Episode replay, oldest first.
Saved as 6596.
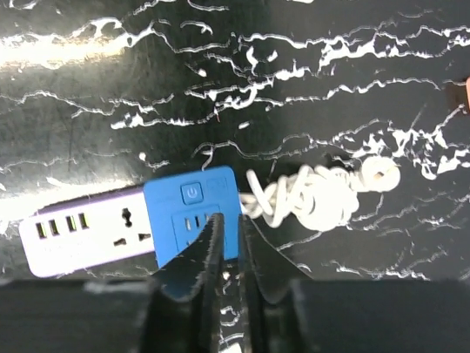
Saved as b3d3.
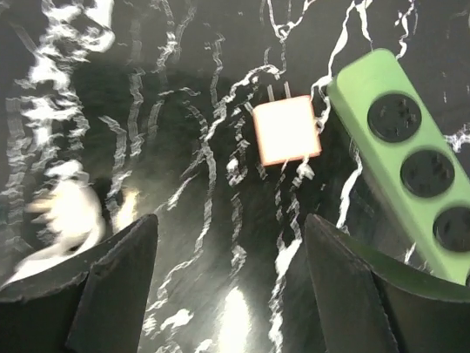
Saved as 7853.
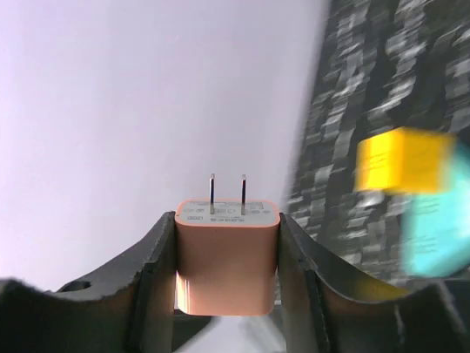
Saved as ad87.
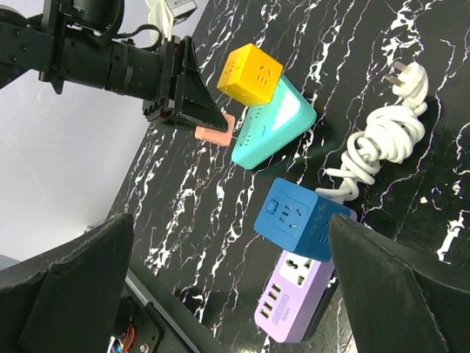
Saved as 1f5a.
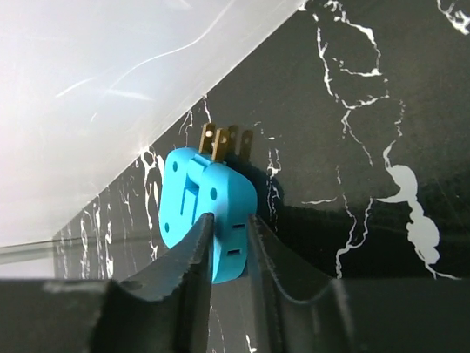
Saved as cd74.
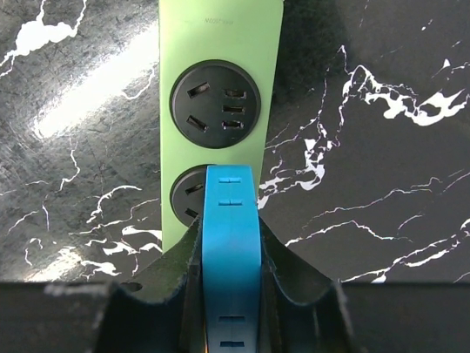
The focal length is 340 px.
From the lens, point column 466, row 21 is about 16 centimeters away.
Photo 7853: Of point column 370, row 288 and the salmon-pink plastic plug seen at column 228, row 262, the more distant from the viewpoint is the salmon-pink plastic plug seen at column 228, row 262.
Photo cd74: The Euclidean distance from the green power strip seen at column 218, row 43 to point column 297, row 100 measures 6 centimeters.
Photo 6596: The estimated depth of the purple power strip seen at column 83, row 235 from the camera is 26 centimeters.
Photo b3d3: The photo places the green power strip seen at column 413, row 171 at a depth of 24 centimeters.
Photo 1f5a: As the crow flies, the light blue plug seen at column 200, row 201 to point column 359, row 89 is 8 centimeters.
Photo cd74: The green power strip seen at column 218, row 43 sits 13 centimeters from the camera.
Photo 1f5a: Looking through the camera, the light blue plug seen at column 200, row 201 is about 16 centimeters away.
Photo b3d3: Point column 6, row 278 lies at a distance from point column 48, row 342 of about 28 centimeters.
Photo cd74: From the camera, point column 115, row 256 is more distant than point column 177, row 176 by 6 centimeters.
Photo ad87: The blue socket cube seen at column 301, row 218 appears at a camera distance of 31 centimeters.
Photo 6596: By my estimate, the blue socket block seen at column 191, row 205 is 22 centimeters from the camera.
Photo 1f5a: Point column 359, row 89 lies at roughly 11 centimeters from the camera.
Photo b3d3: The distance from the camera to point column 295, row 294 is 27 centimeters.
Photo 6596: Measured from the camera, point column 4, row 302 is 3 centimeters away.
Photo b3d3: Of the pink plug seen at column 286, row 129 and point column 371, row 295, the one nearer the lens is point column 371, row 295.
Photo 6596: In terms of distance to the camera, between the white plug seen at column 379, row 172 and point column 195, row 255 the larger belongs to the white plug seen at column 379, row 172.
